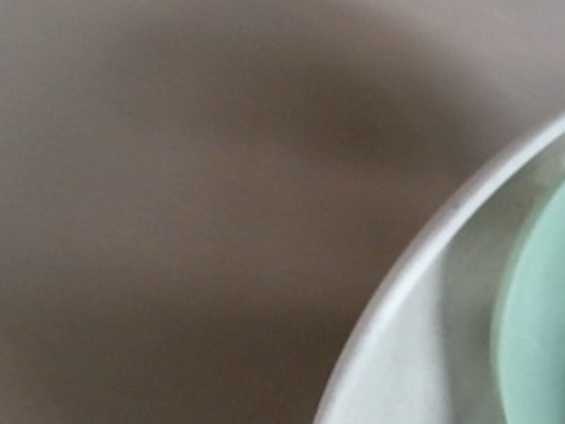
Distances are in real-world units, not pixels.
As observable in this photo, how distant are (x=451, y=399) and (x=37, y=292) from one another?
0.182m

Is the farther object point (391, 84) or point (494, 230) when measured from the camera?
point (391, 84)

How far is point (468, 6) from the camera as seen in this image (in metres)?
0.283

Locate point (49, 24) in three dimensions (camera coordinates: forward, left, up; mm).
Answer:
(262, 76, 61)

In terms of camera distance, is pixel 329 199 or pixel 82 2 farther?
pixel 329 199

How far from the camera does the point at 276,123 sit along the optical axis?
0.282 m

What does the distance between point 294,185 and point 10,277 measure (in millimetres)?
109

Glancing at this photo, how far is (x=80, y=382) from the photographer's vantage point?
0.967ft

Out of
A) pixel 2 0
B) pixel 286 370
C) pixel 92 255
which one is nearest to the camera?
pixel 2 0

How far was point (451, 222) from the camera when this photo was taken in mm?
123

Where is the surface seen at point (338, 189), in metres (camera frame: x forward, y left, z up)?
(0.293, -0.022, 0.008)

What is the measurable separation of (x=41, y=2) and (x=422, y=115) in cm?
13.8

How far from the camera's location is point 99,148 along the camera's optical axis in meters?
0.274

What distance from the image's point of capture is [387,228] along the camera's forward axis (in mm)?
300

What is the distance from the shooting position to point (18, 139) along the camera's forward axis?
10.60 inches

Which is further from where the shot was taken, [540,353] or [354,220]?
[354,220]

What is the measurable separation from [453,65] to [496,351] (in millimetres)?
170

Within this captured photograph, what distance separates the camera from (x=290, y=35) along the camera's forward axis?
10.84 inches

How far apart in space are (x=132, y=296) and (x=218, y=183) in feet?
0.177

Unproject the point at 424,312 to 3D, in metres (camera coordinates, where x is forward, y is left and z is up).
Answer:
(0.143, -0.028, -0.019)

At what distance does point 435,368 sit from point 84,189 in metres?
0.168

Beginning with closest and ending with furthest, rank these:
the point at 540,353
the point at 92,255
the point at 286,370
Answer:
1. the point at 540,353
2. the point at 92,255
3. the point at 286,370

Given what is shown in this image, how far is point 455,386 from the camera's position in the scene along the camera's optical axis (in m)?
0.151
